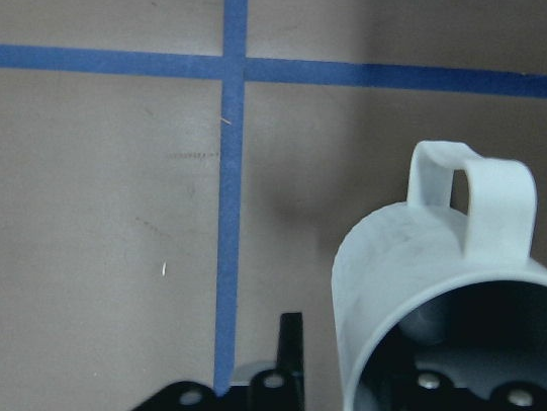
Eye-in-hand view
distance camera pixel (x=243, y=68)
21.1 centimetres
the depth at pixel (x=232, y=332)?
24.5 centimetres
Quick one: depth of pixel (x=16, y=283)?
24.4 centimetres
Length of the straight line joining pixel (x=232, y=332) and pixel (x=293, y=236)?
6.1 centimetres
